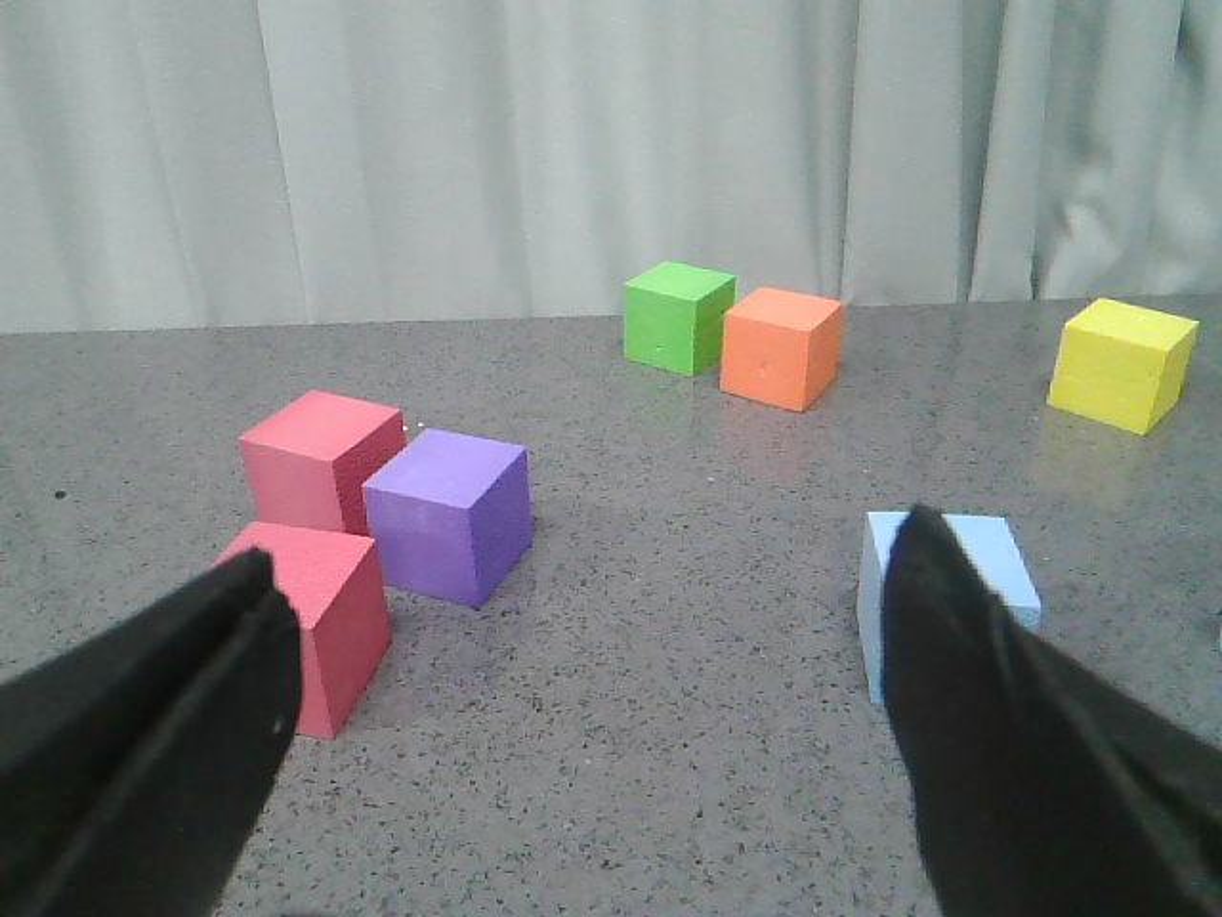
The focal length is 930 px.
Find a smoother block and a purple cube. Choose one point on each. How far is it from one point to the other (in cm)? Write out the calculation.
Smoother block: at (783, 335), depth ≈ 61.2 cm
Purple cube: at (447, 505), depth ≈ 43.8 cm
Difference in the image plane ≈ 21.1 cm
Depth difference = 61.2 - 43.8 = 17.4 cm
Straight-line distance = sqrt(difference in the image plane^2 + depth difference^2) = sqrt(21.1^2 + 17.4^2) = 27.3 cm
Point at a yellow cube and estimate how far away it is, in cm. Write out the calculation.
Location: (1121, 362)
Edges: (1107, 423), (1136, 306)
Size in the image = sqrt((1136 - 1107)^2 + (423 - 306)^2) = 121 px
Physical size ≈ 7.9 cm
Distance from the camera = focal length * physical size / size in the image = 930 * 7.9 / 121 = 60.7 cm
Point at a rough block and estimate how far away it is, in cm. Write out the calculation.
Location: (329, 574)
Edges: (283, 525), (362, 693)
Size in the image = sqrt((362 - 283)^2 + (693 - 525)^2) = 186 px
Physical size ≈ 8.2 cm
Distance from the camera = focal length * physical size / size in the image = 930 * 8.2 / 186 = 41.0 cm
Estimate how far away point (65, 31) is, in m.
0.685
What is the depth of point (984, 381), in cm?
66.9
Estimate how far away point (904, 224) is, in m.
0.754
